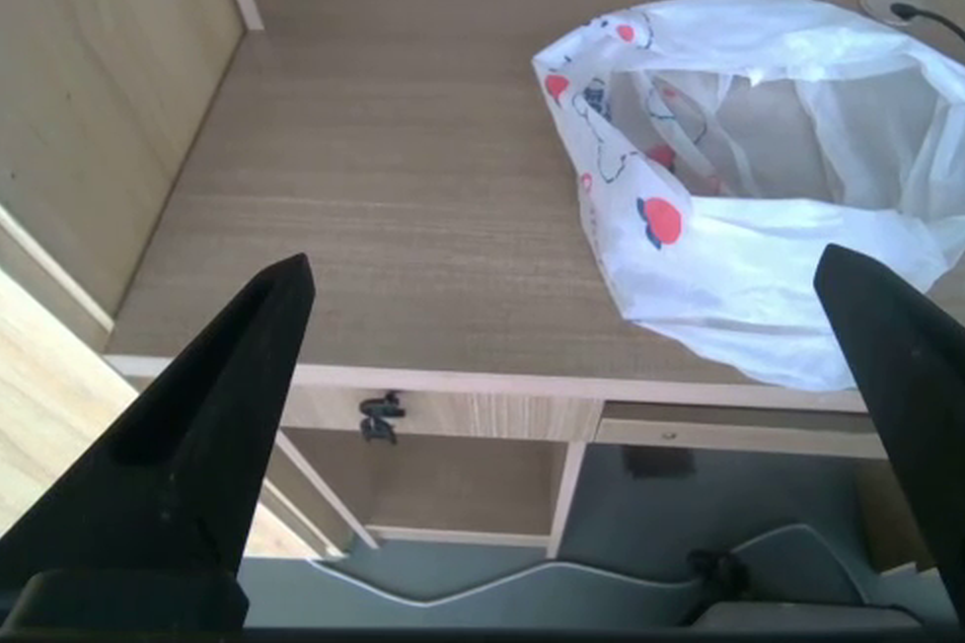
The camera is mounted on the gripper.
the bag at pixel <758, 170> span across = 29.5 cm.
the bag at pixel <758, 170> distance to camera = 48.2 cm.
